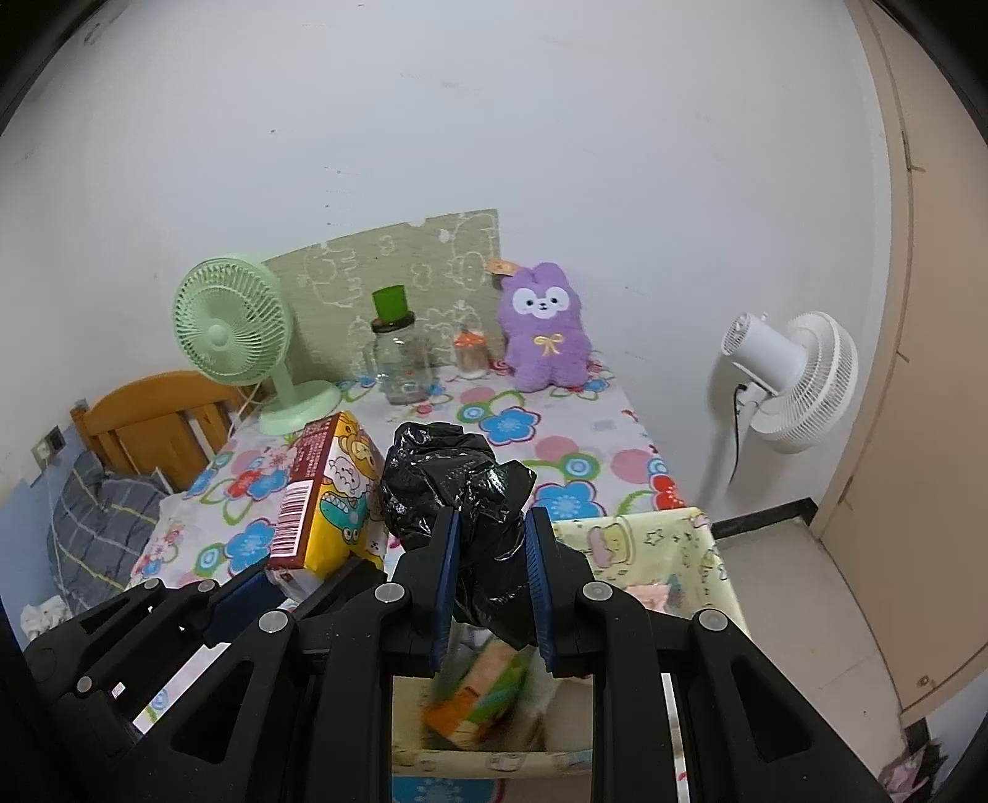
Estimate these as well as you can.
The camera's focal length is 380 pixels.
If someone said the green desk fan at (231, 316) is to the right of the purple plush toy in this photo, would they be right?
no
When passing the white fan at (804, 366) over to the purple plush toy, does the object travel rightward in the photo?
no
The green desk fan at (231, 316) is not as close as the white fan at (804, 366) to which side edge of the photo, right or left?
right
